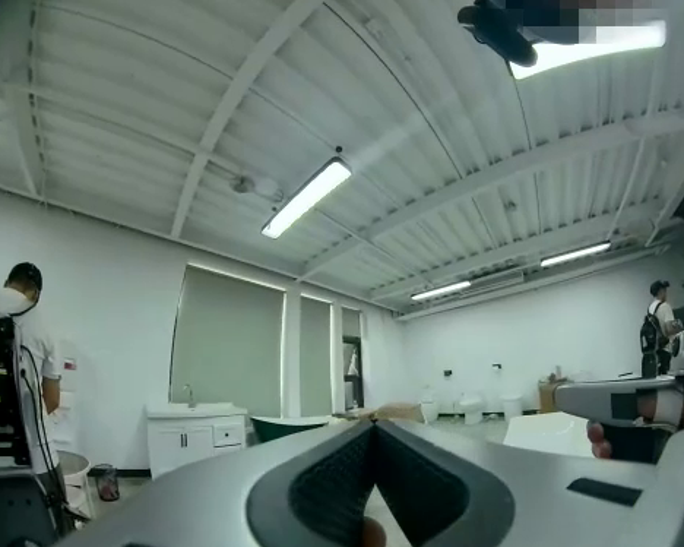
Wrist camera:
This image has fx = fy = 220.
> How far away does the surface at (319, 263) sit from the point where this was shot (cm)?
around 337.6 cm
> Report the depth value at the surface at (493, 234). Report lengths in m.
around 2.747 m
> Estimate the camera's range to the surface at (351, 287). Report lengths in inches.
around 173.9 in
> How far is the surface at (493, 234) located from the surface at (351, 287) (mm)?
around 2730 mm
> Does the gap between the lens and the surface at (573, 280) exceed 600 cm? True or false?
false
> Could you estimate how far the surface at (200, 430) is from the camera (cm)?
around 169.0 cm
